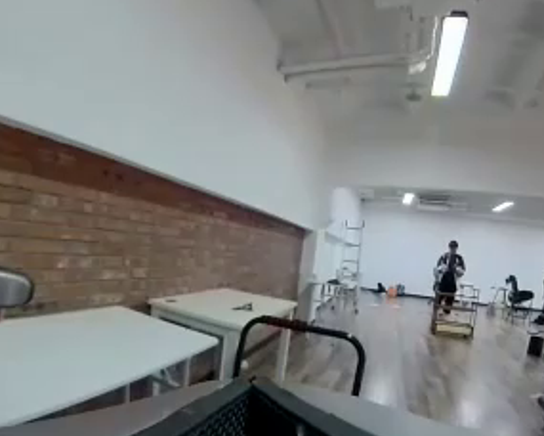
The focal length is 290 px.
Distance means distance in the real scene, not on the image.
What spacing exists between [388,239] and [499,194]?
114.38 inches

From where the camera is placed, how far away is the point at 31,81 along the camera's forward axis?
72.1cm

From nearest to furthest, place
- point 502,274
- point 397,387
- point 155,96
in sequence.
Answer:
1. point 155,96
2. point 397,387
3. point 502,274

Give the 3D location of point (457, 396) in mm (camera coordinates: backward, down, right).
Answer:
(-2035, 1512, 1651)

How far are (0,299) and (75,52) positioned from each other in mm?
1115

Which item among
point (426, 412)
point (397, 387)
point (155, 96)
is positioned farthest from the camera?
point (397, 387)

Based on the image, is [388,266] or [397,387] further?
[388,266]

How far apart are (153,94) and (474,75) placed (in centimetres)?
369.4

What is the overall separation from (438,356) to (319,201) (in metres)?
2.559

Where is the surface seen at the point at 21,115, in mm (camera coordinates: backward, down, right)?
(-710, -346, -788)

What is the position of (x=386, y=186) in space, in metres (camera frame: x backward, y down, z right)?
(-3.851, -0.441, 1.566)

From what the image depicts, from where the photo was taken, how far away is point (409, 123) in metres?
3.826

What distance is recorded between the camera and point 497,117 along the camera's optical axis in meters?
3.344

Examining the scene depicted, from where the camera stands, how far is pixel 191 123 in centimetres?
151.9

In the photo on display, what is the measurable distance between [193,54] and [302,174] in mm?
2059

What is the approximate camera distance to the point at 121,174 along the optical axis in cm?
125.3

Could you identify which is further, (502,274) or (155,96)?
(502,274)

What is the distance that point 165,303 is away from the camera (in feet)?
4.612

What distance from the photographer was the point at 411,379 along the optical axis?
2408mm

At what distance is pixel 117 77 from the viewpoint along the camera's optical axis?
104.4 cm

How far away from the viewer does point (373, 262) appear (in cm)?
610.2

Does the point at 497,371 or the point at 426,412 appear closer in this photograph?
the point at 426,412

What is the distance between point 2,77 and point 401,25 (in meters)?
2.979
